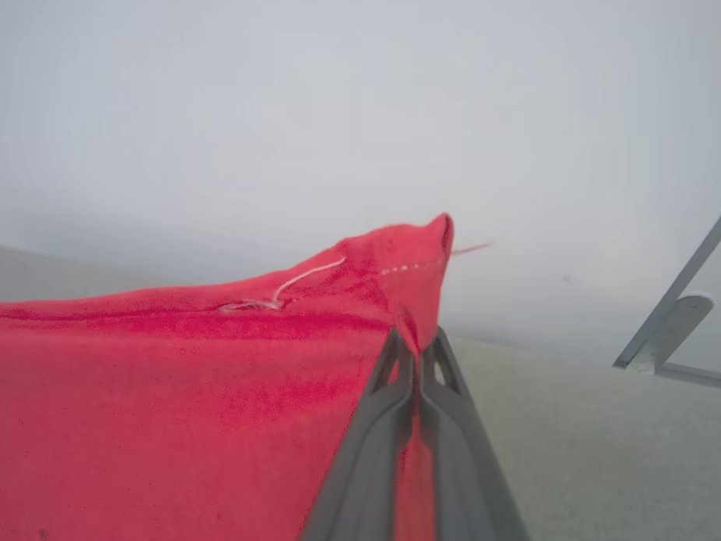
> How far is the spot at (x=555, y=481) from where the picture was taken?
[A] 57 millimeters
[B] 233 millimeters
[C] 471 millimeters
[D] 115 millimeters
B
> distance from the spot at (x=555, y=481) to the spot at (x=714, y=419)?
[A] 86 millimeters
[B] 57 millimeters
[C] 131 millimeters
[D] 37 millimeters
C
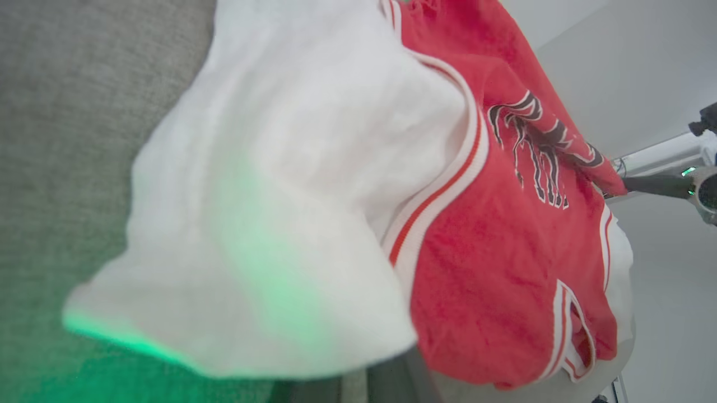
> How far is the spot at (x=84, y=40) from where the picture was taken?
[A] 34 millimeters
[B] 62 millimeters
B
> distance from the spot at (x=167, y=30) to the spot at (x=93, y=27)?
17 millimeters
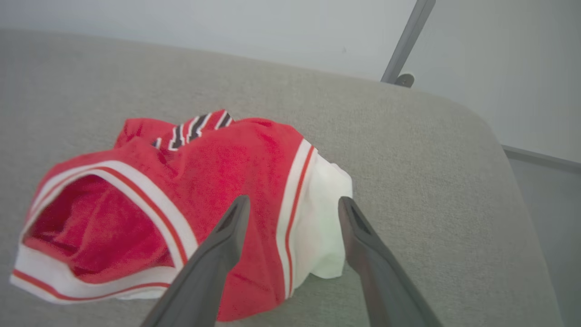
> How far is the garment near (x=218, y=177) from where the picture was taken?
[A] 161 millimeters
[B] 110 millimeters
A
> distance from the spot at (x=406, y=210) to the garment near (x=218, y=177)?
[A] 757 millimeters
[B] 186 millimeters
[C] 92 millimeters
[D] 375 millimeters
B
